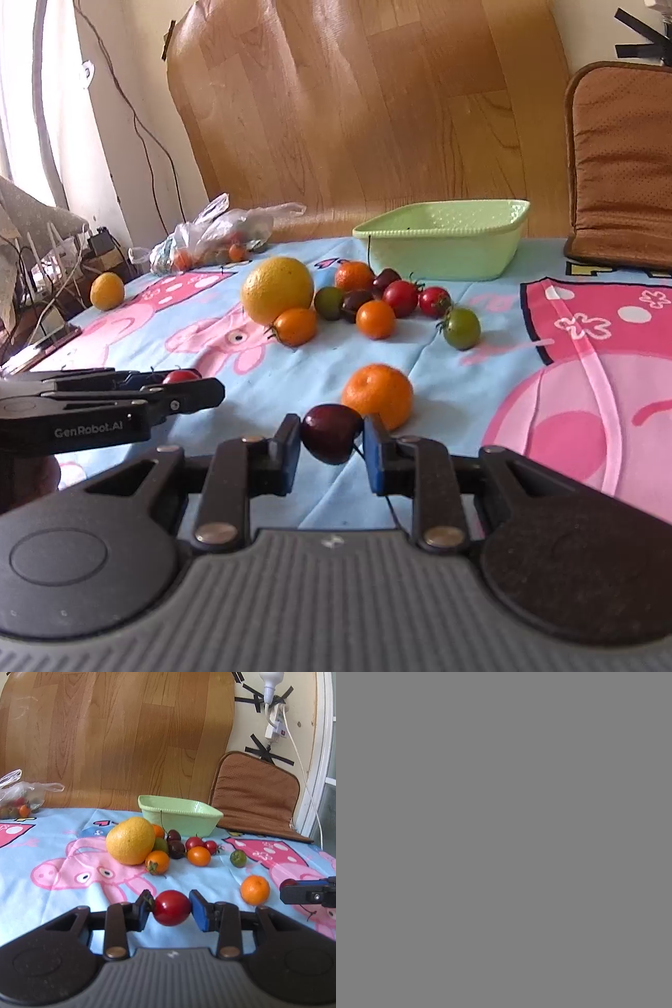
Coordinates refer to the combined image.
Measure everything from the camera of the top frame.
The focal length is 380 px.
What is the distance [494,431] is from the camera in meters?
0.179

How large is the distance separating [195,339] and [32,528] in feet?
1.111

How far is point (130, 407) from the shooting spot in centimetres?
16.0

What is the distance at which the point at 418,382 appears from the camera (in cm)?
23.0

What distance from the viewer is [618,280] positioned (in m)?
0.280

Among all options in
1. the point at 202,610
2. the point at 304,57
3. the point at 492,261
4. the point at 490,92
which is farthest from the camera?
the point at 304,57

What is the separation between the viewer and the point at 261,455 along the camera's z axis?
0.101 m

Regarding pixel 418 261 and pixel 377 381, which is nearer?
pixel 377 381

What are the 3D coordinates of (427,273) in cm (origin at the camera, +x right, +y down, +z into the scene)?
(8.9, -6.1, 36.8)

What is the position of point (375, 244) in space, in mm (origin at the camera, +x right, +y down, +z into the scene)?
(40, -91, 379)

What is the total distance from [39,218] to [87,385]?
814 millimetres

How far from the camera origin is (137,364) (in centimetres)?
35.4

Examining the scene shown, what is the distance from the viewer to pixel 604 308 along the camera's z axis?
24.6 centimetres

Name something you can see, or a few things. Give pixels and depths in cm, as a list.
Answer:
- dark cherry (331, 434): 13.3 cm
- green basket (443, 243): 33.3 cm

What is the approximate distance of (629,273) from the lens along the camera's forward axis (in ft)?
0.944

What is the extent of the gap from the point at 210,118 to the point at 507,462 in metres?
0.839

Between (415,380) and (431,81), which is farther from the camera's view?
(431,81)

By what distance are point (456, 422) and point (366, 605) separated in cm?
16.4
